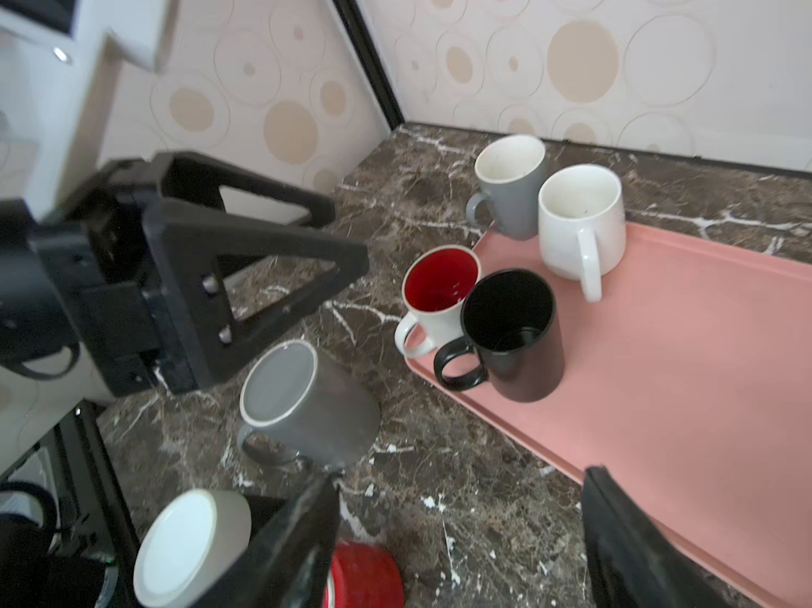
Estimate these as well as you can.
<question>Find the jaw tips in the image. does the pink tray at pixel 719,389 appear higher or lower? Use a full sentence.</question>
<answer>In the image, the pink tray at pixel 719,389 appears higher than the jaw tips.</answer>
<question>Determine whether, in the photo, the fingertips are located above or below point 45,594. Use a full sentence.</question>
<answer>The fingertips appear above point 45,594 in the photo.</answer>
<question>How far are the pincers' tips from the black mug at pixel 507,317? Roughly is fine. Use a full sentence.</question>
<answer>Measured from the fingertips, the black mug at pixel 507,317 is 28 centimeters away.</answer>
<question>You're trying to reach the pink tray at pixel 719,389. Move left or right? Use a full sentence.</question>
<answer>Aligning the TCP with the pink tray requires a shift to the right.</answer>
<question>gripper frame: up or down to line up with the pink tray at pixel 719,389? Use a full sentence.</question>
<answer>In the end effector's frame, pointing straight at the pink tray at pixel 719,389 requires the gripper to move down.</answer>
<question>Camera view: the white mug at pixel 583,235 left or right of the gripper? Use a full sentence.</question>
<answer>With respect to the fingers, the white mug at pixel 583,235 is located on the right.</answer>
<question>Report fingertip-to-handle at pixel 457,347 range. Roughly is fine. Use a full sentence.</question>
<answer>The distance separating the handle at pixel 457,347 from the fingertips is 22 centimeters.</answer>
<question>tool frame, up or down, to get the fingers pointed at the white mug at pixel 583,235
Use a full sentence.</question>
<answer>For pointing at the white mug at pixel 583,235, the required vertical shift in the tool frame is down.</answer>
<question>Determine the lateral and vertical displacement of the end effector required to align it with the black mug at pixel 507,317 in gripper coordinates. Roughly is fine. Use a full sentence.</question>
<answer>In the tool frame, pointing the fingers straight at the black mug at pixel 507,317 calls for a shift of 5 centimeters right and 11 centimeters down.</answer>
